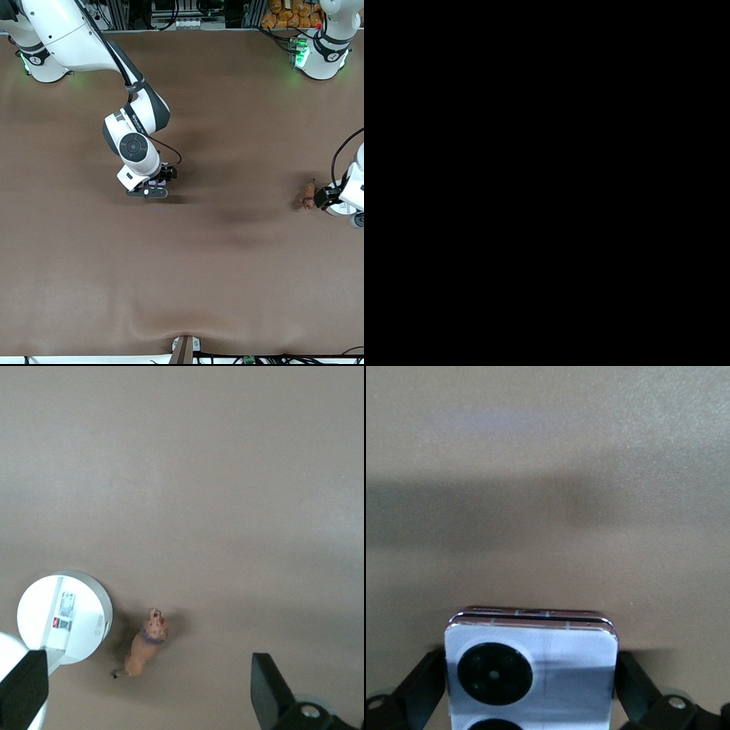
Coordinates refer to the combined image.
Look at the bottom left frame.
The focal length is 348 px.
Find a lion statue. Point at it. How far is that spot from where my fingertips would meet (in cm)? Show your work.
Where the fingertips would meet: at (150, 672), depth ~ 16.4 cm
Lion statue: at (145, 644), depth ~ 40.4 cm
Forward = object depth - fingertip depth = 40.4 - 16.4 = 24.0 cm
Right of the fingertips ~ -2.0 cm
Down from the fingertips ~ 5.8 cm
Distance = sqrt(forward**2 + right**2 + down**2) = sqrt(24.0**2 + (-2.0)**2 + 5.8**2) = 24.8 cm
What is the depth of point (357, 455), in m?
0.424
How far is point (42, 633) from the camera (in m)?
0.448
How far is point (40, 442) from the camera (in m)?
0.459
